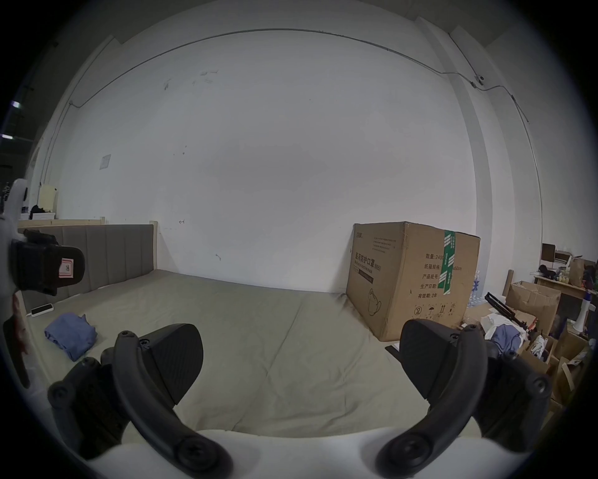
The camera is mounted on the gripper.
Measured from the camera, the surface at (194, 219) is 1149 millimeters away.
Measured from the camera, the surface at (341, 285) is 1205 millimeters away.
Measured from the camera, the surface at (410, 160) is 1148 millimeters away.
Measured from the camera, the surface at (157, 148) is 1092 millimeters away.
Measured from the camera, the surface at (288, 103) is 1109 millimeters away.
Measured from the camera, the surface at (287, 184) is 1154 millimeters away.
